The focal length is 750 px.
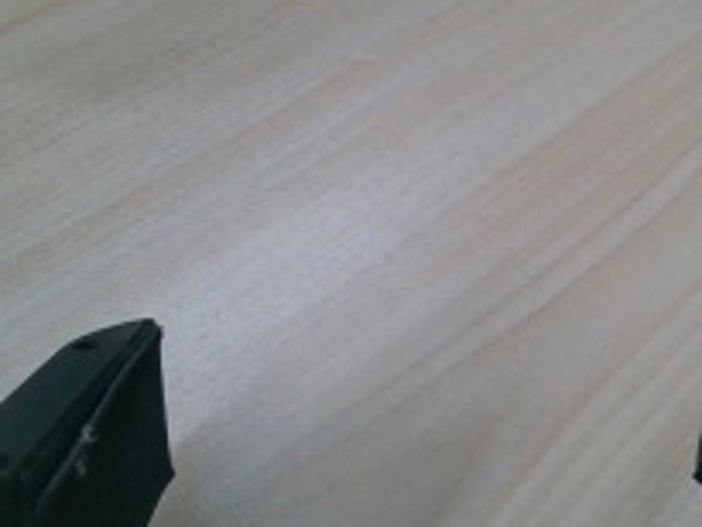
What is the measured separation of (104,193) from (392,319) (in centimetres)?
6.0

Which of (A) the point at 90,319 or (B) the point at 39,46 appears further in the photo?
(B) the point at 39,46

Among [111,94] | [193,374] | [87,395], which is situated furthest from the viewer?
[111,94]

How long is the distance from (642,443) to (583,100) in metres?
0.079

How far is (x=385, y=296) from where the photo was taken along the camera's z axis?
0.470 feet

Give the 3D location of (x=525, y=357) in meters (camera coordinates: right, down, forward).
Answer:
(0.034, 0.018, 0.142)

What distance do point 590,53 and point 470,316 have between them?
7.7cm

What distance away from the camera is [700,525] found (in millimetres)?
133

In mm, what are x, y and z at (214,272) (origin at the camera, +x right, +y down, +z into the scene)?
(-26, 2, 140)

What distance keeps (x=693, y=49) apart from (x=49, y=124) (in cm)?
15.0

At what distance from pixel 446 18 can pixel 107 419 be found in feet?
0.432

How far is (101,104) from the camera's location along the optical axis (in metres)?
0.151

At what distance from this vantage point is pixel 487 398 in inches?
5.42

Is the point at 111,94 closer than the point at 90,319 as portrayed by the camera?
No

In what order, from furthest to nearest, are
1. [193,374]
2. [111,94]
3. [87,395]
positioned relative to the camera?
[111,94] → [193,374] → [87,395]

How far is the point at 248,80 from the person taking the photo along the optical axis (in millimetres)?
159

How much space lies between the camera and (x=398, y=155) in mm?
157

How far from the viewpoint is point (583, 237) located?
15.6cm

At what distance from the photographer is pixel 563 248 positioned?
0.154 meters

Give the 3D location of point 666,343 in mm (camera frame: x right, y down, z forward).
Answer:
(64, 16, 149)

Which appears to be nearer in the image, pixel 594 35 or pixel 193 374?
pixel 193 374

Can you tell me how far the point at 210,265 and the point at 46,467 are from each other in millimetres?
77

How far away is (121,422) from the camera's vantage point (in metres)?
0.082
